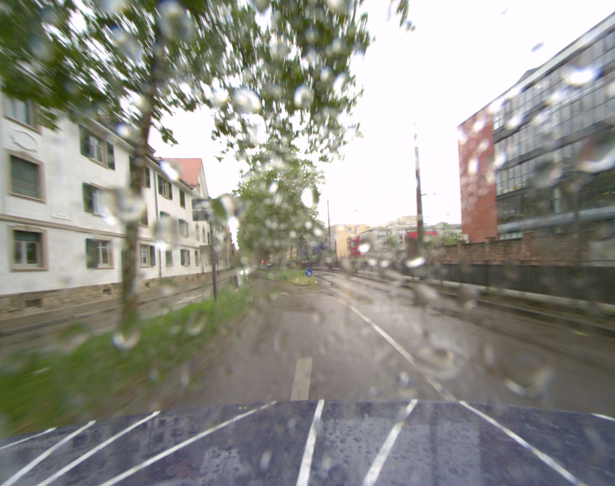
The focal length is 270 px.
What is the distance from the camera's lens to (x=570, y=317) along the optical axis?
5.46 metres

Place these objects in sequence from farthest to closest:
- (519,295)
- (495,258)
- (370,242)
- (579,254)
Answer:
(370,242)
(495,258)
(579,254)
(519,295)

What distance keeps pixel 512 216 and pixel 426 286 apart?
28.2 metres

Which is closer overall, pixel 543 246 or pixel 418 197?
pixel 418 197

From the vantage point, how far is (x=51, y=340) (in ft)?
40.5

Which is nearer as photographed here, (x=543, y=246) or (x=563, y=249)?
(x=563, y=249)

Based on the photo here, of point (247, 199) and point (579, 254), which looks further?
point (247, 199)

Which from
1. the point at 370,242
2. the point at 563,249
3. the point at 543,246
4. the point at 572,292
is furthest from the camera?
the point at 370,242

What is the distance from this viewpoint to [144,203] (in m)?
21.2

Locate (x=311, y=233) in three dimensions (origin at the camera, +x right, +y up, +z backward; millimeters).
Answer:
(1129, 1967, -64098)

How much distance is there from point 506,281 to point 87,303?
18657 mm

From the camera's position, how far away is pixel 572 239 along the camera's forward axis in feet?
47.3

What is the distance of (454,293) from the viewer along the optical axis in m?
9.98

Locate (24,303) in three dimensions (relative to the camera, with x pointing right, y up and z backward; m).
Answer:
(-11.26, -2.47, -11.51)

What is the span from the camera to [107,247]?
55.5 ft

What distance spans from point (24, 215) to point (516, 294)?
1804 cm

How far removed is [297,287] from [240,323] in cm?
1155

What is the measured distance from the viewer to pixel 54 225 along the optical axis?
13183 mm

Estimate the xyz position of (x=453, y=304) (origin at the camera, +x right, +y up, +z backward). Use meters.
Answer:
(5.08, -2.12, -9.06)

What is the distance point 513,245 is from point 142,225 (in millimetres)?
26674

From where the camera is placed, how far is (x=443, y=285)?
11155mm

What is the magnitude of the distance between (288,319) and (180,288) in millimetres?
17653

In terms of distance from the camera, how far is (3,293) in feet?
35.6
